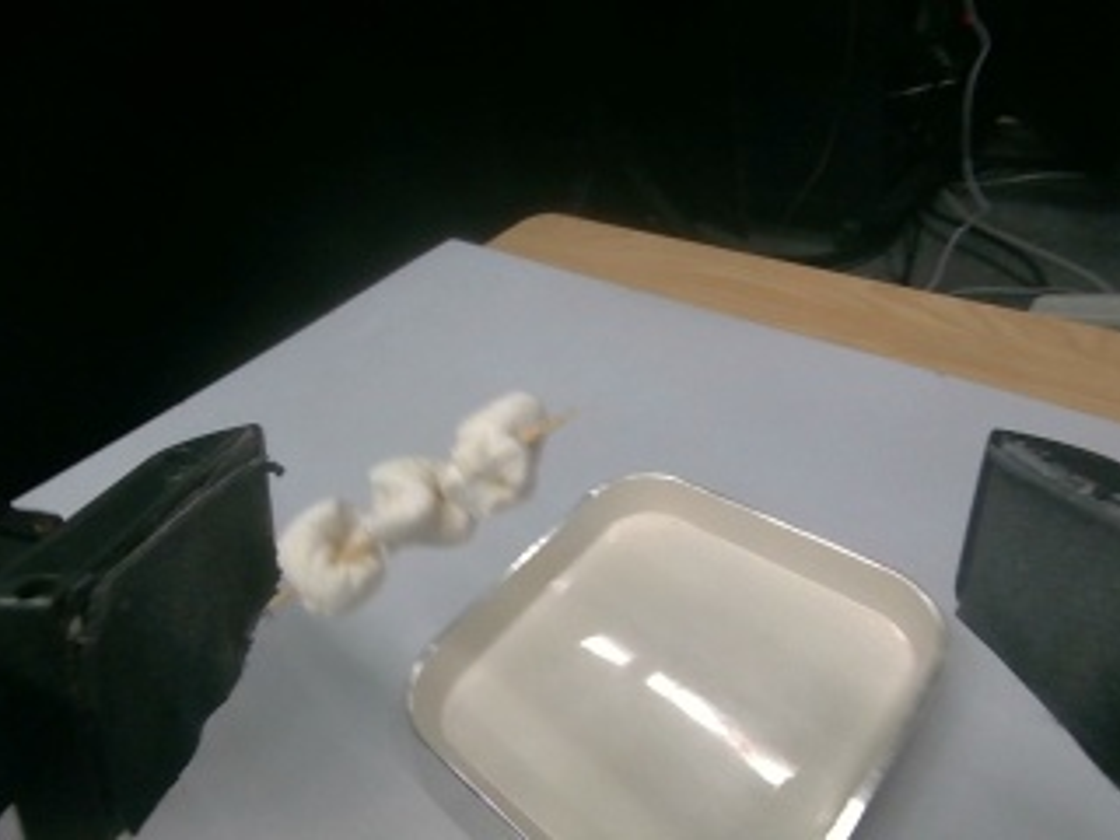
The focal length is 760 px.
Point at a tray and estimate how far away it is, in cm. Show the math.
Location: (670, 691)
Edges: (478, 602), (879, 776)
Size in the image = √((879 - 478)² + (776 - 602)²) = 437 px
Physical size ≈ 15.3 cm
Distance from the camera = focal length · physical size / size in the image = 760 · 15.3 / 437 = 26.6 cm
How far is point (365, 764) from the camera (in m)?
0.279
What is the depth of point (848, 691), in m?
0.257
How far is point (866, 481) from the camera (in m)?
0.329
